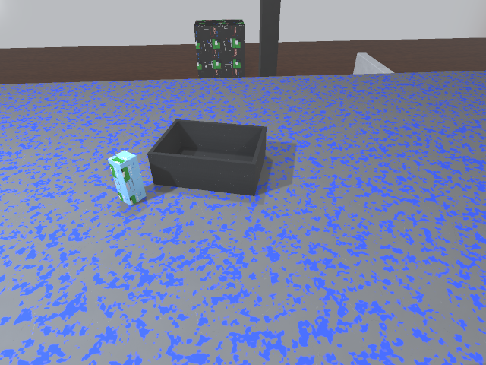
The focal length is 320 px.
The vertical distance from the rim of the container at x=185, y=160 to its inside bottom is 2.2 in.
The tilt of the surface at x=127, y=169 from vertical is 0 degrees.
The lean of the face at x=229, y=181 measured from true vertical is 0 degrees.
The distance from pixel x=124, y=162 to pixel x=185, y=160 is 3.7 in.
